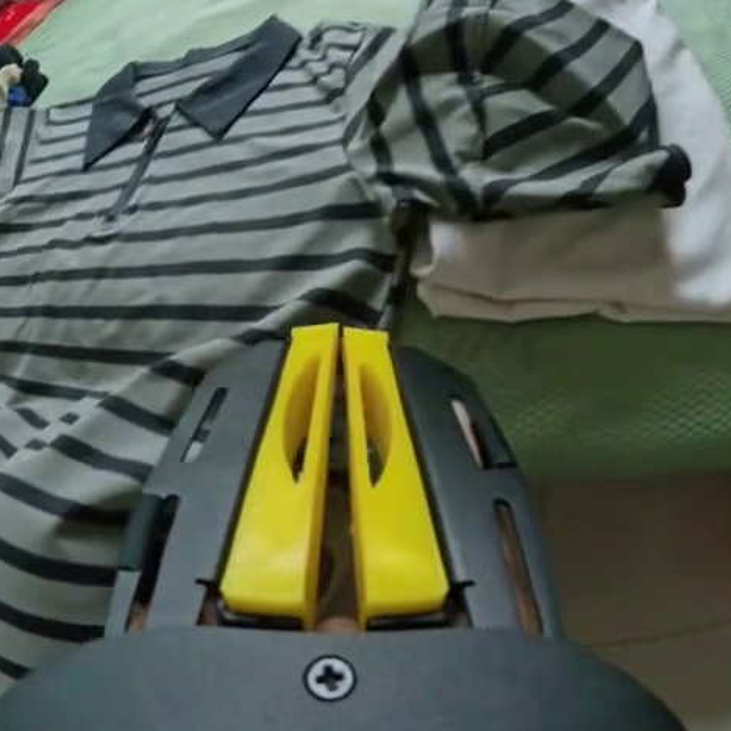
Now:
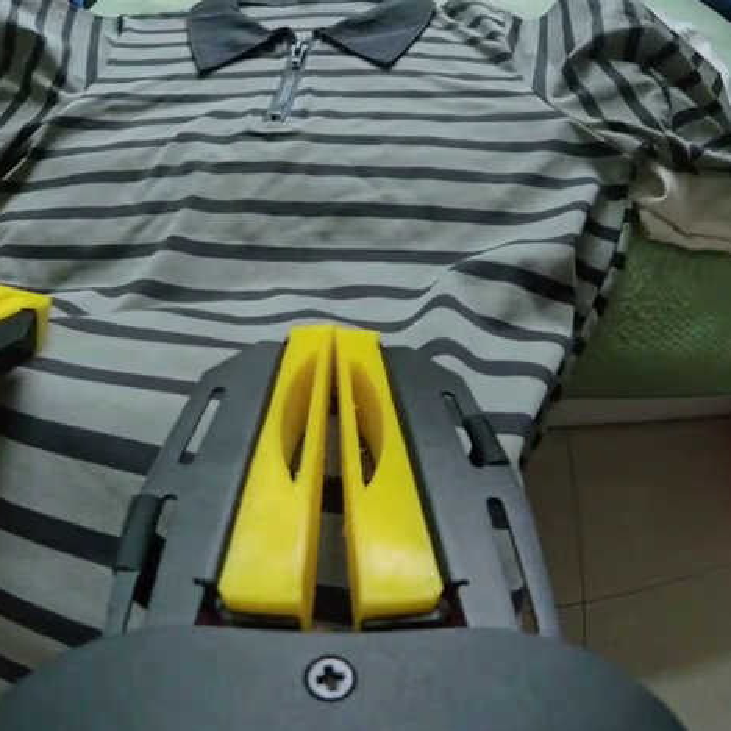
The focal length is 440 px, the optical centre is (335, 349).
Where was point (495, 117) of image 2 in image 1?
[287, 184]
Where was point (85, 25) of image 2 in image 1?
[20, 124]
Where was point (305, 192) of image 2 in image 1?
[109, 297]
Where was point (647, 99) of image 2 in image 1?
[448, 124]
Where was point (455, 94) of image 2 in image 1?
[264, 159]
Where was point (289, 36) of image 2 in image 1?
[153, 115]
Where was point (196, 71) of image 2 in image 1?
[83, 164]
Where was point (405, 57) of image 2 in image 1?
[241, 118]
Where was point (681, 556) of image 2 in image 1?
[667, 609]
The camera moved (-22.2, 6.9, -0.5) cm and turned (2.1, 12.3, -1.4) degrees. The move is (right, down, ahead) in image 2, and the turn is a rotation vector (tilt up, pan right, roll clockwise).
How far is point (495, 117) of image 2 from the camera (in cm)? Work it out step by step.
In image 1: (287, 184)
Lens distortion: too large to triangulate
Depth ≈ 30.4 cm
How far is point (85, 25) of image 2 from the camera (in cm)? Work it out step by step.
In image 1: (20, 124)
Lens distortion: too large to triangulate
Depth ≈ 37.1 cm
